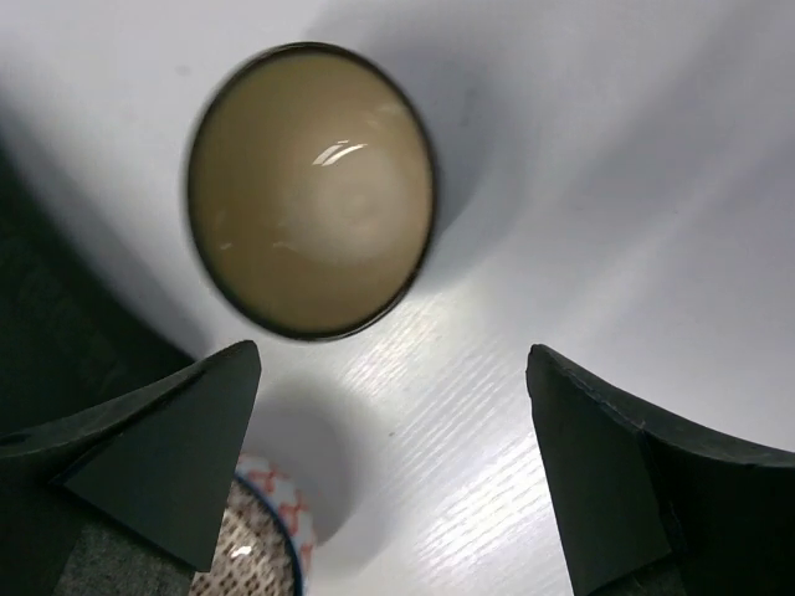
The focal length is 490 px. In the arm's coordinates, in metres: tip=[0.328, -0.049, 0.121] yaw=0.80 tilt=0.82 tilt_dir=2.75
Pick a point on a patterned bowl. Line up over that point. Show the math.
Patterned bowl: at (266, 539)
Where the gripper would land: (479, 305)
Gap right in the picture ≈ -0.090 m
Gap up in the picture ≈ -0.113 m
Picture right, in the arm's axes = (cos(yaw), sin(yaw)) = (cos(0.80), sin(0.80)) = (0.697, 0.717)
Picture up, in the arm's axes = (-sin(yaw), cos(yaw)) = (-0.717, 0.697)
Move = gap right * picture right + gap up * picture up = -0.090 * (0.697, 0.717) + (-0.113) * (-0.717, 0.697) = (0.018, -0.143) m
Goal = tip + move = (0.328, -0.049) + (0.018, -0.143) = (0.346, -0.192) m
Distance to move = sqrt(0.018^2 + (-0.143)^2) = 0.144 m
Lined up to begin with (within 0.02 m)? 0.144 >= 0.02, so no
